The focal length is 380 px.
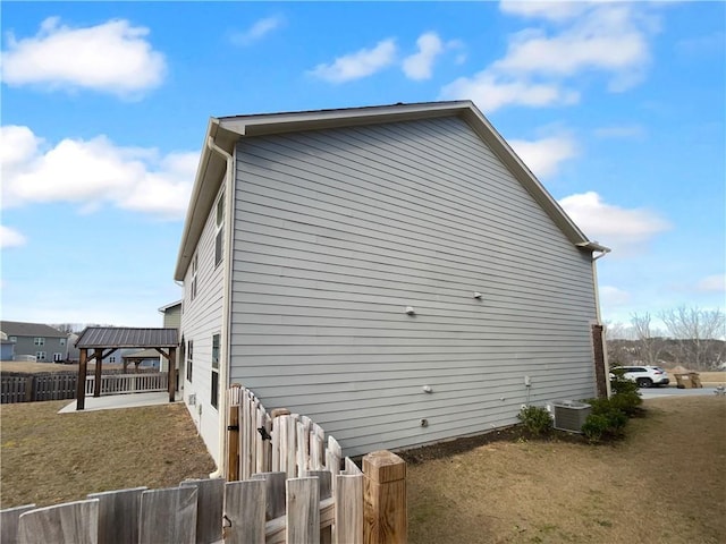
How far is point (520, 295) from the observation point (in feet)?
32.0

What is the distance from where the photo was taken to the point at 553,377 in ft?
33.4

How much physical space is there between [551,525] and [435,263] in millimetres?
4890

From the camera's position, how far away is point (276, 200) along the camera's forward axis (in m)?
6.21

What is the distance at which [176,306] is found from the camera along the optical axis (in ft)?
79.3

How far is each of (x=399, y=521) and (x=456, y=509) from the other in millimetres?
3664

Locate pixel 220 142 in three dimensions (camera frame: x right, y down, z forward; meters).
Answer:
(-2.23, -2.03, 5.91)

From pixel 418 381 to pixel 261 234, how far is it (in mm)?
4154

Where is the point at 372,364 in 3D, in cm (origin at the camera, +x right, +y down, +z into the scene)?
(18, 169, 691)

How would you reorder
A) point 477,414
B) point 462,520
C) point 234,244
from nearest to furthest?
point 462,520 → point 234,244 → point 477,414

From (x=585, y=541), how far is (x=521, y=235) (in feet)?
24.6

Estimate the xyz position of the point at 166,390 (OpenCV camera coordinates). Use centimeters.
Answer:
(-879, 530, 1686)

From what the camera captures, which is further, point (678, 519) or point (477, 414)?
point (477, 414)

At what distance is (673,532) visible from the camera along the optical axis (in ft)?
14.0

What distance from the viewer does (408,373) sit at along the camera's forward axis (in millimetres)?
7379

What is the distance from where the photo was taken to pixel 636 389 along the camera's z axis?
12.1 metres

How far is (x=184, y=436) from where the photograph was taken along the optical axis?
8375mm

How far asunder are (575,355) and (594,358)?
1.12 m

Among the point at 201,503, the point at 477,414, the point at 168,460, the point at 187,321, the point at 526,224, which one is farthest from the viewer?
the point at 187,321

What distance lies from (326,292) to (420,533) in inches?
145

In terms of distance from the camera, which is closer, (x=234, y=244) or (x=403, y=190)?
(x=234, y=244)

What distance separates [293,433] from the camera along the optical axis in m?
2.70
